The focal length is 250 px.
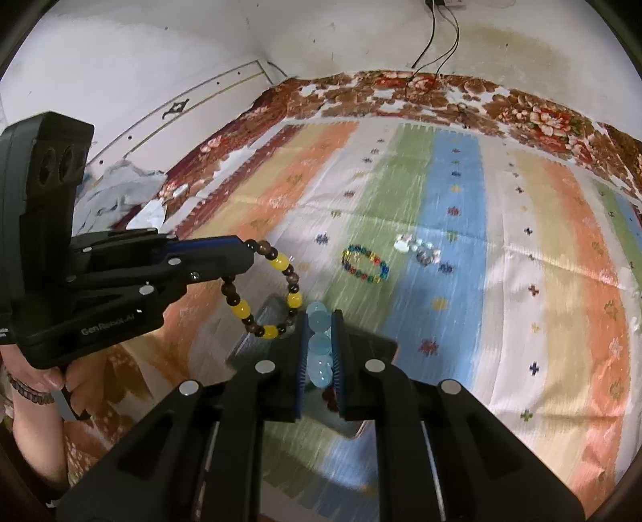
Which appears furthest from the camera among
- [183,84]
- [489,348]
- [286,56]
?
[286,56]

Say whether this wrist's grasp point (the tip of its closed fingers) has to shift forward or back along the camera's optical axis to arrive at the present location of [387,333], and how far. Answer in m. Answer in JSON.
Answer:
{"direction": "forward", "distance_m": 0.138}

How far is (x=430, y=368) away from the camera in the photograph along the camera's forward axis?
22.6 cm

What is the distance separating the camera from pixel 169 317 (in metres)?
0.335

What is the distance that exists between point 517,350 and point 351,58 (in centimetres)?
122.9

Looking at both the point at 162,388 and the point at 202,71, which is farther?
the point at 202,71

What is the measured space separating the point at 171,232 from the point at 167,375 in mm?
324

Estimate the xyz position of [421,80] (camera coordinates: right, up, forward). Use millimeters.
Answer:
(408, 730, 744)

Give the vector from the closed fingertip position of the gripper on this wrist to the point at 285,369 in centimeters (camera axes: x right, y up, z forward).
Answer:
(-1.3, -0.1, -5.0)

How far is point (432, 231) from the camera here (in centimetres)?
34.3

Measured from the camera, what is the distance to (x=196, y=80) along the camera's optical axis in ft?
2.533

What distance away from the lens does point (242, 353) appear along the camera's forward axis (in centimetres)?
22.6

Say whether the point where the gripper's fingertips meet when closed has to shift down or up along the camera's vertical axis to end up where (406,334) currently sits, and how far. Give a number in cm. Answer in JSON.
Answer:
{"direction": "down", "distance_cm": 4.8}

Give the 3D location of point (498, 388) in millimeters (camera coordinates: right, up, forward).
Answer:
(190, -137, 186)

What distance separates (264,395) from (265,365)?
0.012 meters

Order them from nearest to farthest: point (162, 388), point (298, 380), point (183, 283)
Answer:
1. point (298, 380)
2. point (183, 283)
3. point (162, 388)

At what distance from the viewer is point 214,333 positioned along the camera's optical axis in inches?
11.94

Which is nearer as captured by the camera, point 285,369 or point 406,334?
point 285,369

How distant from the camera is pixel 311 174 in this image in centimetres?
50.3

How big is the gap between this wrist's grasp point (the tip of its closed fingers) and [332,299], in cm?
18.4

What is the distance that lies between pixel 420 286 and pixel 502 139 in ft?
1.837

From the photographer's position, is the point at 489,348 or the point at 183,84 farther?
the point at 183,84

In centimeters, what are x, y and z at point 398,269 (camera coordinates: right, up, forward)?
(10.4, -1.3, 31.8)

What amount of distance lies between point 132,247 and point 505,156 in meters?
0.691

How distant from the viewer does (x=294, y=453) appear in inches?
7.83

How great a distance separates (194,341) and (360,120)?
70.6 cm

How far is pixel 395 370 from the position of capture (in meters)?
0.074
